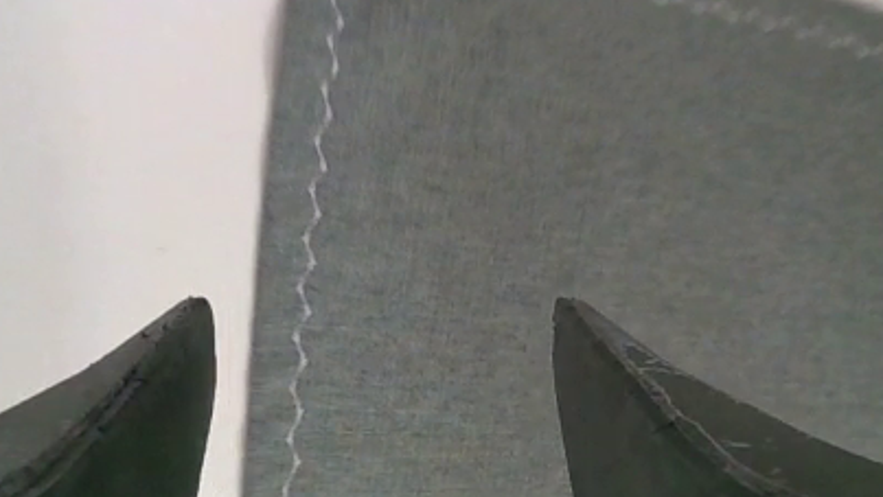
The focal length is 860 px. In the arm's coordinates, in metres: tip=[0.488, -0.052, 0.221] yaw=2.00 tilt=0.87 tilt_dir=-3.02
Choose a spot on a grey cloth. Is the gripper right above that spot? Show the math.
Grey cloth: pixel (798, 185)
Where the gripper would land: (213, 233)
Gap right in the picture ~ 0.309 m
Gap up in the picture ~ 0.016 m
Picture right, in the arm's axes = (cos(yaw), sin(yaw)) = (cos(2.00), sin(2.00)) = (-0.416, 0.909)
Picture up, in the arm's axes = (-sin(yaw), cos(yaw)) = (-0.909, -0.416)
Move = gap right * picture right + gap up * picture up = 0.309 * (-0.416, 0.909) + 0.016 * (-0.909, -0.416) = (-0.143, 0.274) m
Target = tip + move = (0.488, -0.052) + (-0.143, 0.274) = (0.345, 0.222) m
Length of the move = sqrt((-0.143)**2 + 0.274**2) = 0.309 m
Lined up (within 0.02 m)? 0.309 >= 0.02, so no
